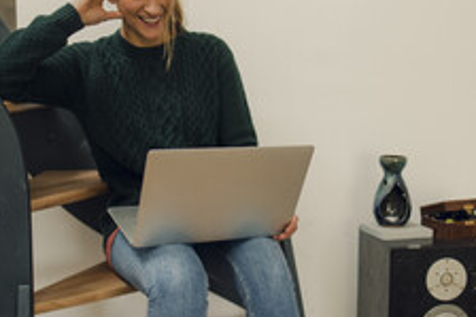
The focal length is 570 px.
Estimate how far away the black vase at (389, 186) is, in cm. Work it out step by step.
Edges: (392, 154), (392, 228)
True span ~ 22.7 cm
Span in the image = 228 - 154 = 74 px
Depth = focal length * true span / span in the image = 570 * 22.7 / 74 = 174.9 cm
